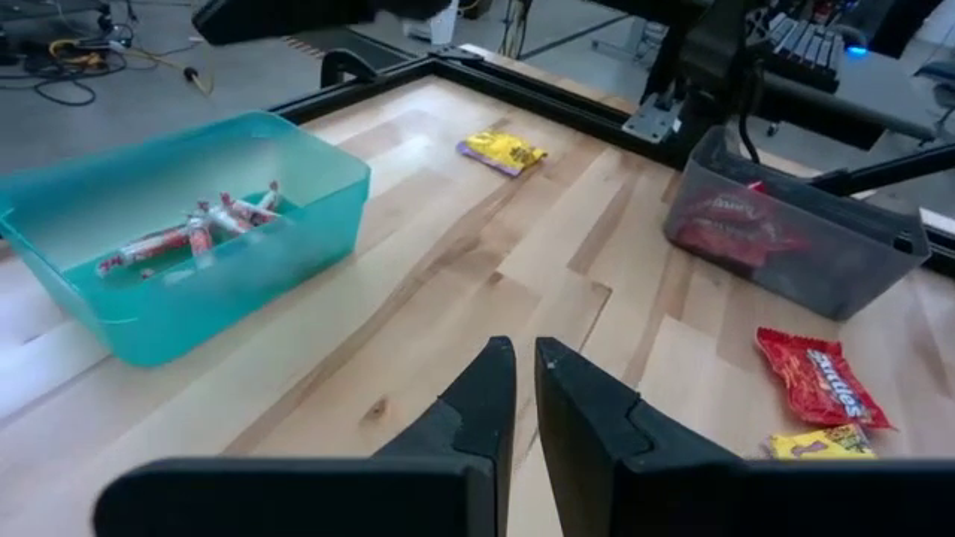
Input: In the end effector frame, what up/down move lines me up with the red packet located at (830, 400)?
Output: Down by 0.141m
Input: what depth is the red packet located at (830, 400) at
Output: 0.331m
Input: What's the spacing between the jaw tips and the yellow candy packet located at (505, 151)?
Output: 0.432m
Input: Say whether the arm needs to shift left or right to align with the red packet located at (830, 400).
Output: Right
